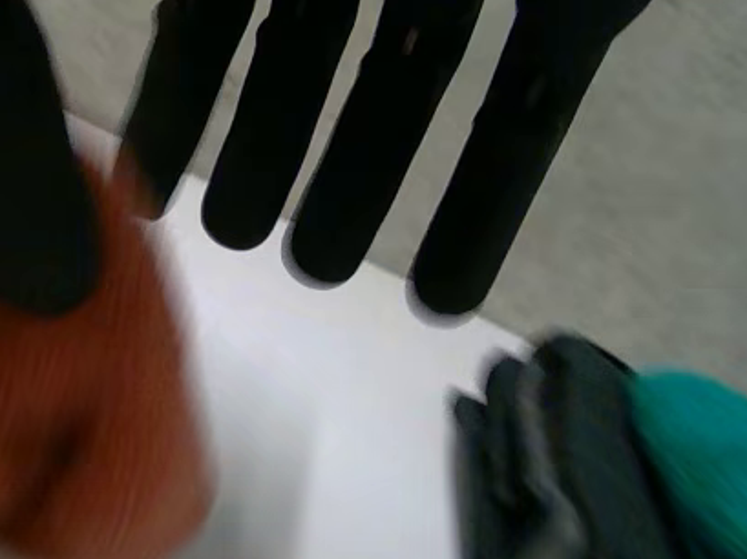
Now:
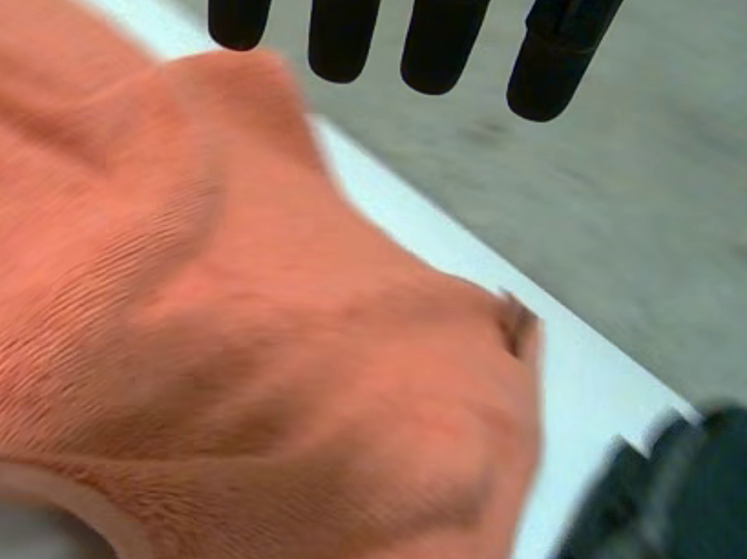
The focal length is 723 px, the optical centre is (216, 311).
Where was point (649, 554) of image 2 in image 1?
[574, 557]
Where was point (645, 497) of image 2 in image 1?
[536, 483]
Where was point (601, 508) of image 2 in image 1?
[487, 498]
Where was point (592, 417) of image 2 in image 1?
[416, 370]
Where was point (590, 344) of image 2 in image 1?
[380, 284]
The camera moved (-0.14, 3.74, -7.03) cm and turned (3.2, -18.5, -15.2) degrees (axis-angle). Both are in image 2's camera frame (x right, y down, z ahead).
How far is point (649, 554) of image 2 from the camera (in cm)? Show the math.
Match in image 1: (574, 557)
Lens distortion: small
Corrected for the turn = (574, 557) rotated by (-3.2, 18.5, 15.2) degrees = (832, 816)
Disparity in y = 816 - 554 = 262 px
Pixels from centre = 816 - 311 = 505 px
Depth = (focal length * move down - pixels from centre * move ahead) / disparity = (723 * 3.74 - 505 * (-7.03)) / 262 = (2704.02 - (-3550.15)) / 262 = 6254.17 / 262 = 23.9 cm
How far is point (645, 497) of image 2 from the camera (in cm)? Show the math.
Match in image 1: (536, 483)
Lens distortion: small
Corrected for the turn = (536, 483) rotated by (-3.2, 18.5, 15.2) degrees = (799, 704)
Disparity in y = 704 - 497 = 207 px
Pixels from centre = 704 - 311 = 393 px
Depth = (focal length * move down - pixels from centre * move ahead) / disparity = (723 * 3.74 - 393 * (-7.03)) / 207 = (2704.02 - (-2762.79)) / 207 = 5466.81 / 207 = 26.4 cm
